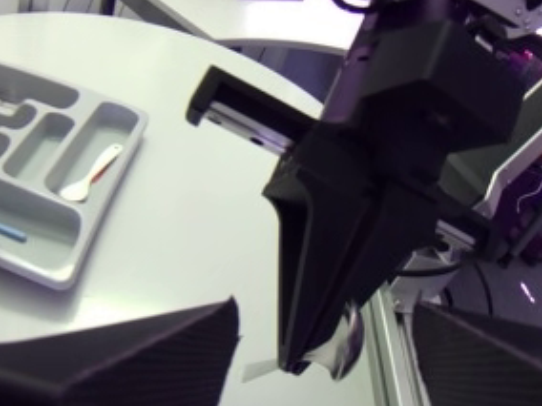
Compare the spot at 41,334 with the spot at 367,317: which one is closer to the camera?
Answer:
the spot at 41,334
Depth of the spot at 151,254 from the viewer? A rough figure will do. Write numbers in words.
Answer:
four hundred seventeen millimetres
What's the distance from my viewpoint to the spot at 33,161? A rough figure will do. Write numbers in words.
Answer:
four hundred thirty-nine millimetres
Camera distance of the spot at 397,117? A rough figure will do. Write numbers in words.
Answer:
one hundred fifty-nine millimetres
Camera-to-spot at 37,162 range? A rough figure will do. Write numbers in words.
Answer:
four hundred forty millimetres
